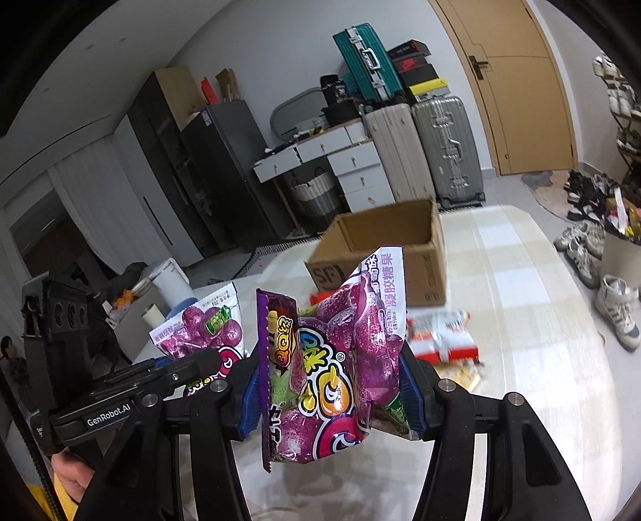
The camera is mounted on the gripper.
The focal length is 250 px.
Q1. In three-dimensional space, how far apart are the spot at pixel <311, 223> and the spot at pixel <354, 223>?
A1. 1.814 metres

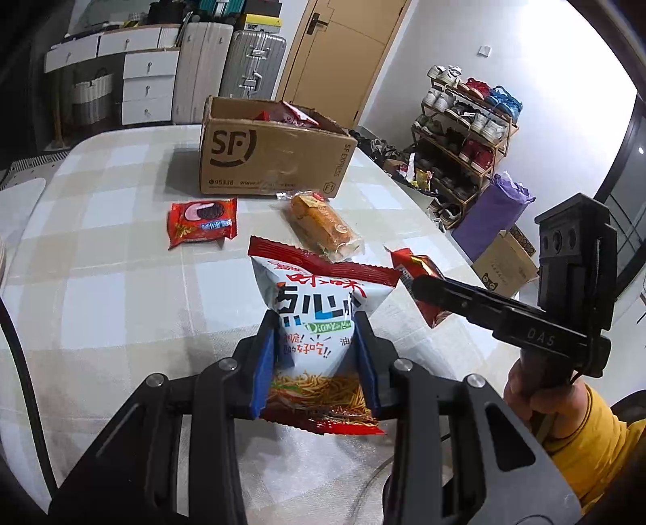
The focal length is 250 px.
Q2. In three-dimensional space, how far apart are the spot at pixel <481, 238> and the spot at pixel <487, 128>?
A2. 0.910 metres

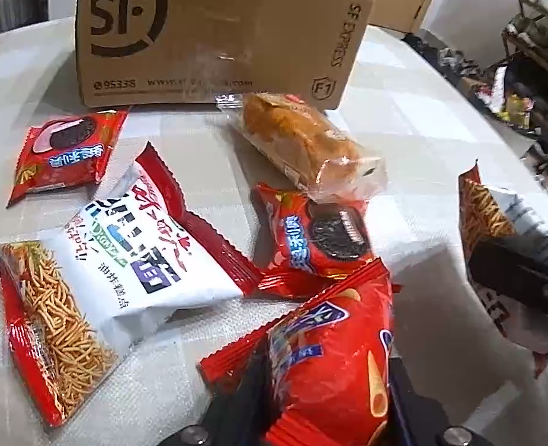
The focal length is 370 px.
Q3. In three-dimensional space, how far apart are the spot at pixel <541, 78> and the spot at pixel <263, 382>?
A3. 2.406 metres

